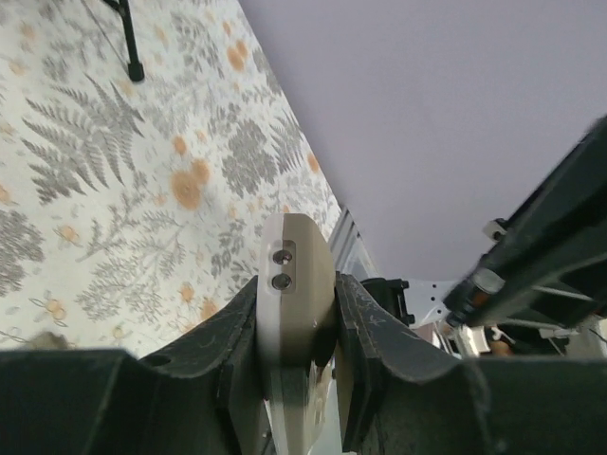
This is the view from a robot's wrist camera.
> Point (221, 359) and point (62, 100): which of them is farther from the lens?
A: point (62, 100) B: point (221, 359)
A
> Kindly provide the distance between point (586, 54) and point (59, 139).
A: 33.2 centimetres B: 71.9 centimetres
B
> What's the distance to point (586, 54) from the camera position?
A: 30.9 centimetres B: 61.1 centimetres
B
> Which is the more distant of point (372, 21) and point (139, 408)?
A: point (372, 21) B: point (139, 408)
A
